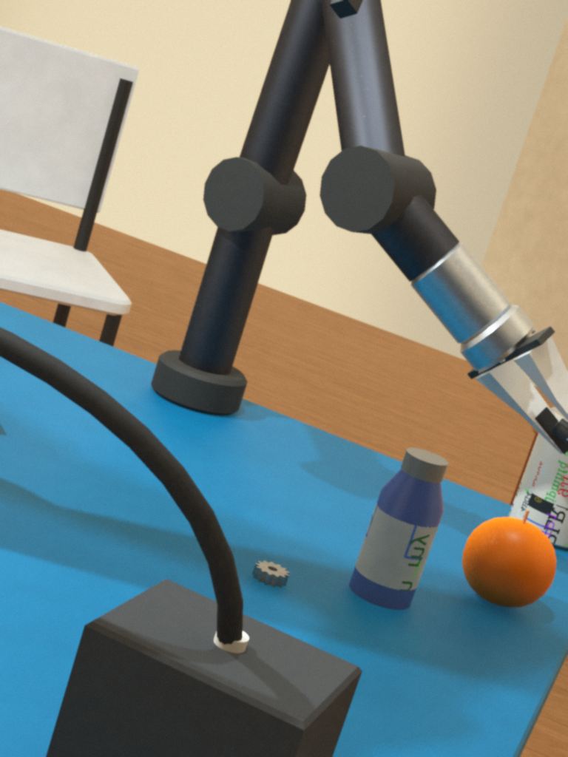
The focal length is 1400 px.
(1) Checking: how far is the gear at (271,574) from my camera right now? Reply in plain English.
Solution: Maybe 0.93 m.
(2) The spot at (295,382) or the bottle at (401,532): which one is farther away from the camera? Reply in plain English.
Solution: That would be the spot at (295,382).
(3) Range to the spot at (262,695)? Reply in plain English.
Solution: 0.54 m, roughly.
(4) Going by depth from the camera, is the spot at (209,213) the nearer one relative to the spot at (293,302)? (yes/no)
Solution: Yes
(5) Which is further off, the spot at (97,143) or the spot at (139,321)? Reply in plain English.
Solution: It would be the spot at (139,321).
